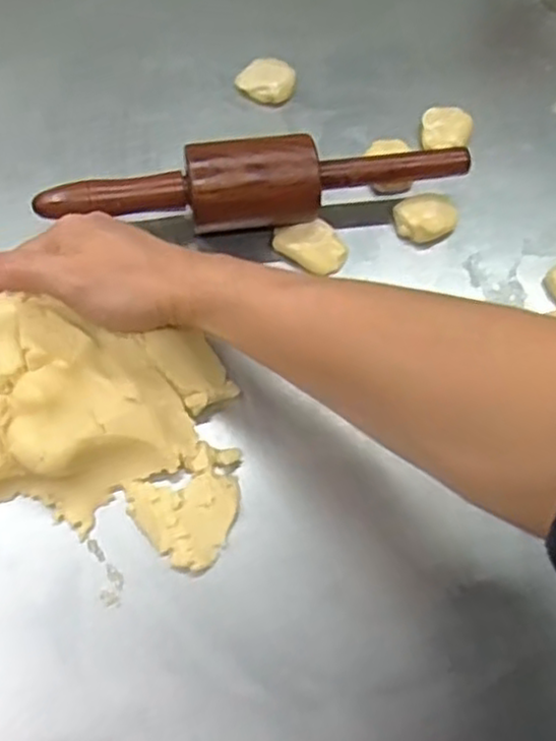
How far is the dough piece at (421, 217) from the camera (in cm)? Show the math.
Opposite edges: (392, 217), (458, 217)
Physical size ≈ 4.9 cm
Size in pixels = 458 − 392 = 66 px
Focal length ≈ 730 px
Distance from the camera = focal length × physical size ÷ size in pixels = 730 × 4.9 ÷ 66 = 54.2 cm
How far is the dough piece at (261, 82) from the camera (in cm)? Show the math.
Opposite edges: (233, 82), (296, 82)
Physical size ≈ 5.1 cm
Size in pixels = 296 − 233 = 63 px
Distance from the camera = focal length × physical size ÷ size in pixels = 730 × 5.1 ÷ 63 = 59.1 cm
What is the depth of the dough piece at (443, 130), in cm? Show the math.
Opposite edges: (419, 127), (474, 127)
Physical size ≈ 4.4 cm
Size in pixels = 474 − 419 = 55 px
Distance from the camera = focal length × physical size ÷ size in pixels = 730 × 4.4 ÷ 55 = 58.4 cm
